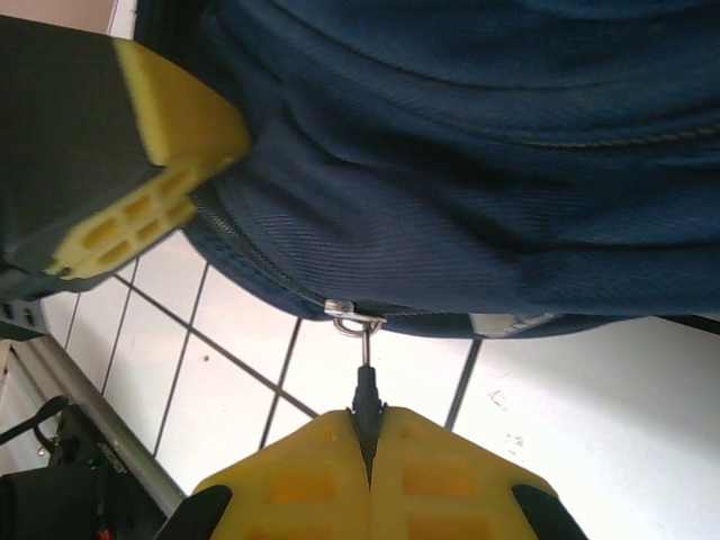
The z-distance from the camera to the surface at 459,408 is 0.182m.
Measured from the camera, the farther of the surface at 23,356 and the surface at 376,336 is the surface at 23,356.
Judging by eye, the surface at 470,404 is 0.180m from the camera.
